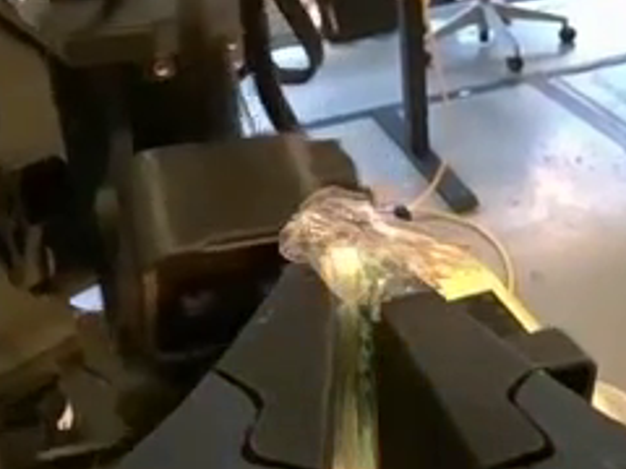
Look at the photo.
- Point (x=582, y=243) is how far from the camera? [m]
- ~2.34 m.
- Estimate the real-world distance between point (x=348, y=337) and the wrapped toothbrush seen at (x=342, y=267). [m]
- ~0.01 m.
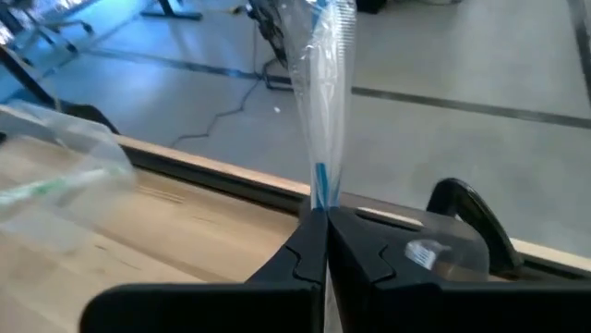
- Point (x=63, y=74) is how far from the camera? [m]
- ~2.46 m.
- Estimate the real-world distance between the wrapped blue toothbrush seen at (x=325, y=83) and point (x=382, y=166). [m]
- ~1.42 m.
